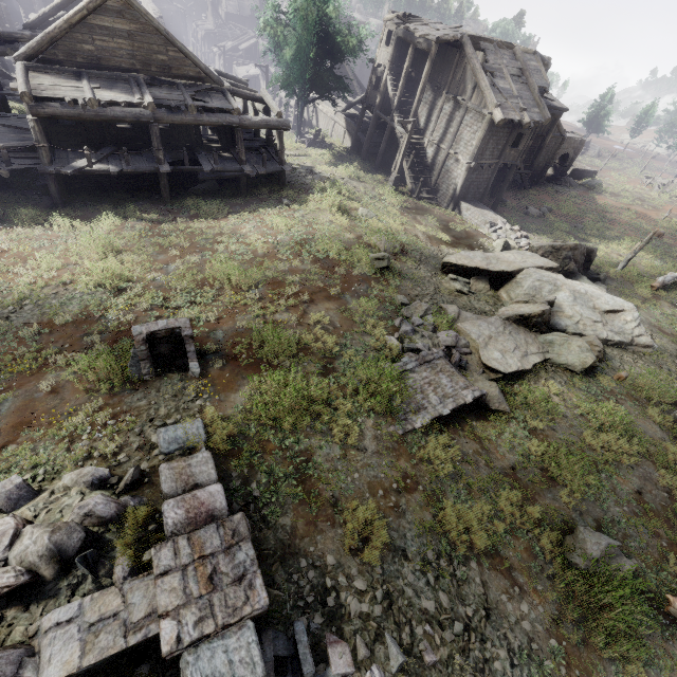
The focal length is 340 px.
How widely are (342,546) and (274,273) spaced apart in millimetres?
9747

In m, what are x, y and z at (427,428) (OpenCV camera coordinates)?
(2.38, 2.41, 9.02)

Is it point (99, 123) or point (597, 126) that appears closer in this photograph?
point (99, 123)

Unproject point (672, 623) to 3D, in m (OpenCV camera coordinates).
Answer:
(6.65, 5.68, 6.74)

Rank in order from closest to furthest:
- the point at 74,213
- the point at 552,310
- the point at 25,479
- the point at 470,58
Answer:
the point at 25,479
the point at 552,310
the point at 74,213
the point at 470,58

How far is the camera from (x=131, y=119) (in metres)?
15.5

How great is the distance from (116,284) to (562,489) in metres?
15.2

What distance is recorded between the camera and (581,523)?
815 centimetres

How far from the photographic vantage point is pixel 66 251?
532 inches

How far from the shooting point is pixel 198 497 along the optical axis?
5398mm

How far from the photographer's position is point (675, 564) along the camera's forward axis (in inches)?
294

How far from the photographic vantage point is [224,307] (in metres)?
11.3

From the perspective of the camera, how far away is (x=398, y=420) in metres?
8.99

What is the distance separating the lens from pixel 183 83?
1742 centimetres

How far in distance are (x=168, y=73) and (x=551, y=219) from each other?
29383mm

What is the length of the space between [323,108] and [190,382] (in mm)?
36711

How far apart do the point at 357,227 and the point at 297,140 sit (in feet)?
62.3

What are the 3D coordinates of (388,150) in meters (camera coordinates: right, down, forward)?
(4.54, -16.98, 30.61)

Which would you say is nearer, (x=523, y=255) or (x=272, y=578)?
(x=272, y=578)

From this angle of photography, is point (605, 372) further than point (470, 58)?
No

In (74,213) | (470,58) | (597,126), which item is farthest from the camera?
(597,126)

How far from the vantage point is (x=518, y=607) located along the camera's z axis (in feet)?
21.4

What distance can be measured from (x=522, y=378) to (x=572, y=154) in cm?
4105
